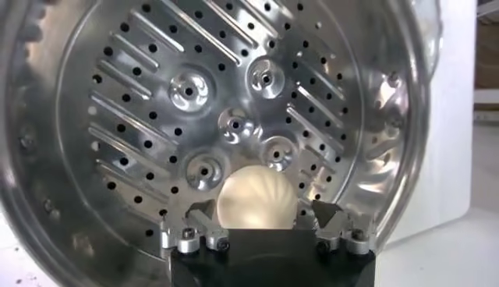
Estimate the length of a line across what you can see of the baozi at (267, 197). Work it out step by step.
Real span ≈ 7.4 cm
Opposite edges: (218, 197), (295, 197)
Span in pixels = 295 − 218 = 77 px
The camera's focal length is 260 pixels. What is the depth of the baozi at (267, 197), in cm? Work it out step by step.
Depth = focal length × real span ÷ span in pixels = 260 × 7.4 ÷ 77 = 25.0 cm
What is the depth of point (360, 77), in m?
0.26
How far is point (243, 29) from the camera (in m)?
0.22
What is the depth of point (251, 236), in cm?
15.7
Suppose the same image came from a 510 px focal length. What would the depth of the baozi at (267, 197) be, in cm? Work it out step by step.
Depth = focal length × real span ÷ span in pixels = 510 × 7.4 ÷ 77 = 49.0 cm
